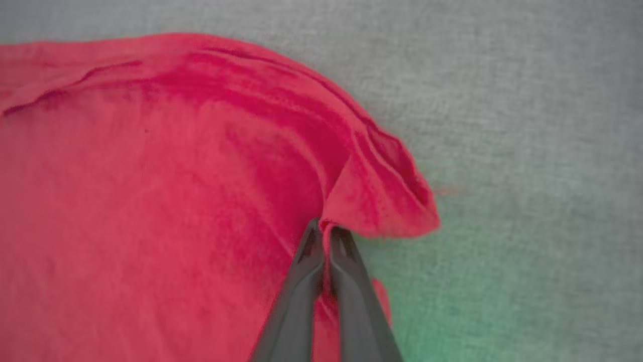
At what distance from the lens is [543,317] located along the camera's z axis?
96mm

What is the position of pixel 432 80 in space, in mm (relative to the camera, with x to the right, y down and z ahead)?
(50, -44, 108)

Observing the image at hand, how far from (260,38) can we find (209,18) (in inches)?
1.33

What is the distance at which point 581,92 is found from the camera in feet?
0.316

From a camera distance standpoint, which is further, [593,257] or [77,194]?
[77,194]

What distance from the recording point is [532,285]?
0.318ft

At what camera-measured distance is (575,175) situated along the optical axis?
9.6 centimetres

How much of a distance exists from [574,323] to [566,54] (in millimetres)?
110

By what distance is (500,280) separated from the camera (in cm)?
9.9

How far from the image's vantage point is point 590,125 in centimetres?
9.5

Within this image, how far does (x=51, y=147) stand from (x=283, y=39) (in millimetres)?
151

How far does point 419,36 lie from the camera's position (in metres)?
0.110

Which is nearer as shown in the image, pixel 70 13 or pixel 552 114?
pixel 552 114

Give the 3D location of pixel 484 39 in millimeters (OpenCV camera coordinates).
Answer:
(71, -61, 105)

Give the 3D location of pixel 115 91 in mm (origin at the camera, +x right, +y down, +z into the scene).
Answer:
(-116, -51, 138)

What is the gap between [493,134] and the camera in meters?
0.103

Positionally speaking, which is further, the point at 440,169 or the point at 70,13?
the point at 70,13

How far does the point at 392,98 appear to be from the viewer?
111 millimetres

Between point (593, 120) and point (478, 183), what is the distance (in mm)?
52

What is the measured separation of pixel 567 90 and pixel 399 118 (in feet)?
0.225

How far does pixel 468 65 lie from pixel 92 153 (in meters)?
0.197
